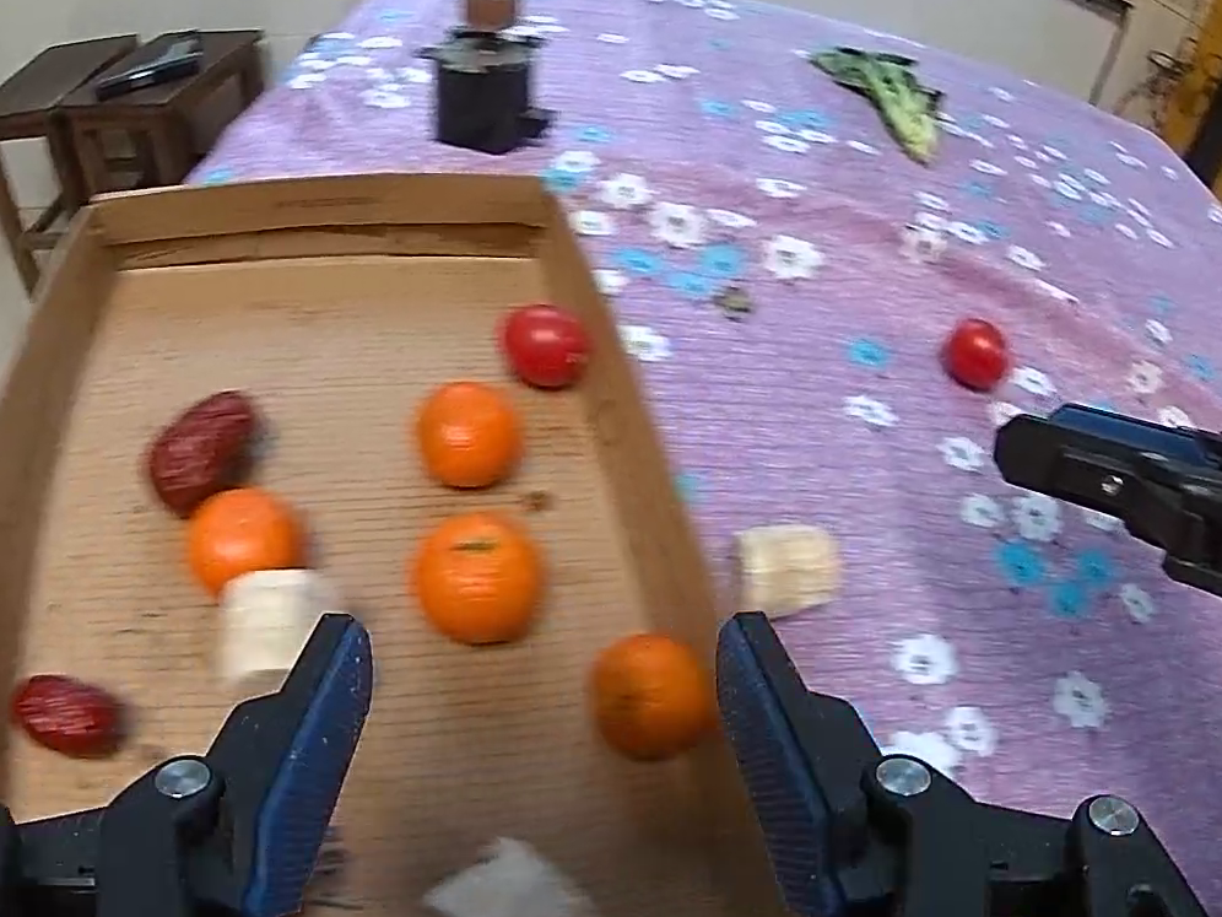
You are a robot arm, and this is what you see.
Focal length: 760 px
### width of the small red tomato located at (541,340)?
~3 cm.

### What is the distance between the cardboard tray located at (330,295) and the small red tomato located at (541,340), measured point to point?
~10 cm.

